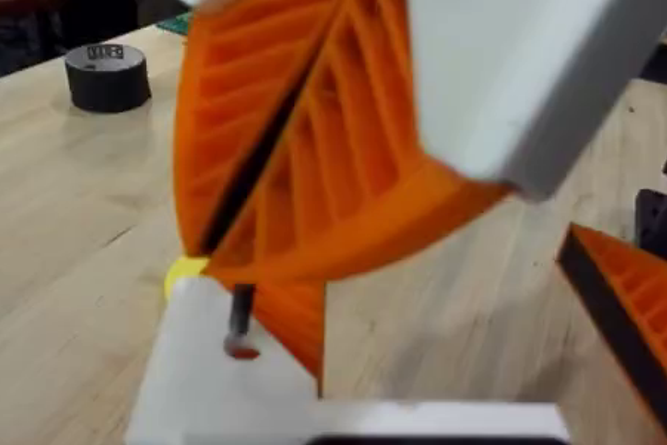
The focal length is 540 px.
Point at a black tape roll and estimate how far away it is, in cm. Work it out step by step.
Position in the image: (105, 67)
Edge pixels: (68, 83), (147, 72)
Size in the image = sqrt((147 - 68)^2 + (83 - 72)^2) = 80 px
Actual size: about 8.2 cm
Depth = focal length * actual size / size in the image = 540 * 8.2 / 80 = 55.4 cm
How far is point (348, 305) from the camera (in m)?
0.387
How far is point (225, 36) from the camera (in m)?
0.133
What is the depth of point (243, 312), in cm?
13.6
